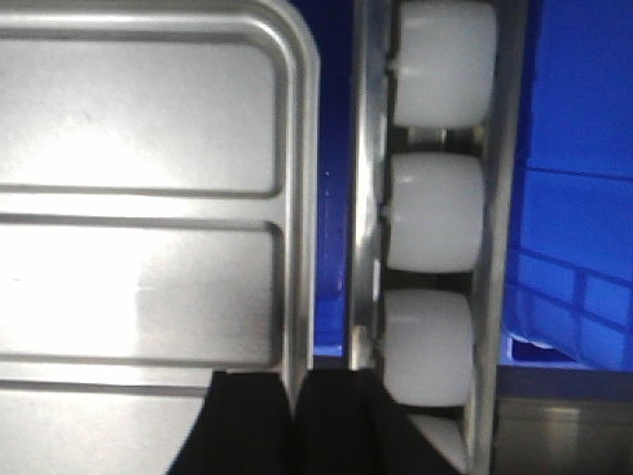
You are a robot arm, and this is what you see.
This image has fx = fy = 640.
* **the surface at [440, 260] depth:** 17 cm
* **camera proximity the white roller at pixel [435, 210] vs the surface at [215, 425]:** the surface at [215, 425]
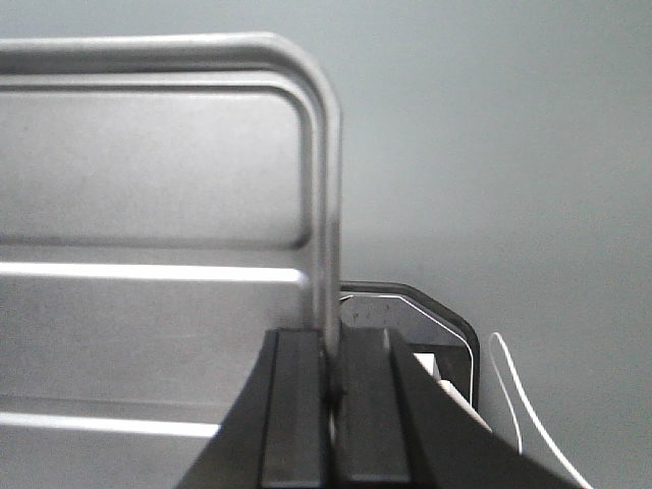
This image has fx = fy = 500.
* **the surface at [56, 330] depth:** 15 cm
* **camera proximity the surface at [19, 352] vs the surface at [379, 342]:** the surface at [379, 342]
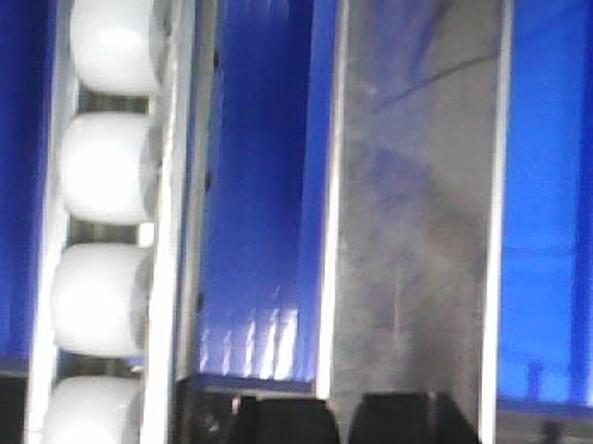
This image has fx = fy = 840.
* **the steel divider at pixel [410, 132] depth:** 20 cm
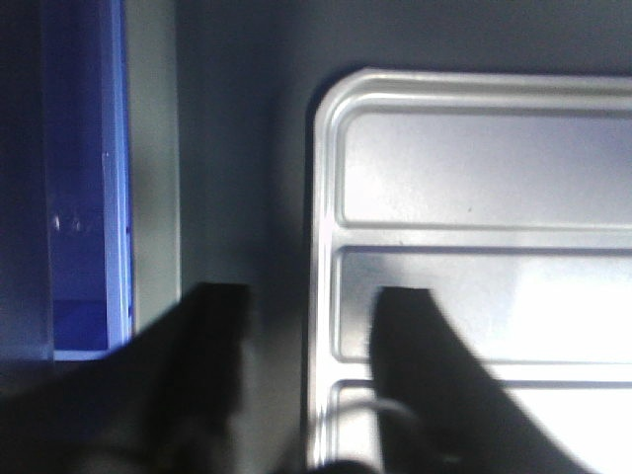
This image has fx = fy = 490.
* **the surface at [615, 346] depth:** 16 cm
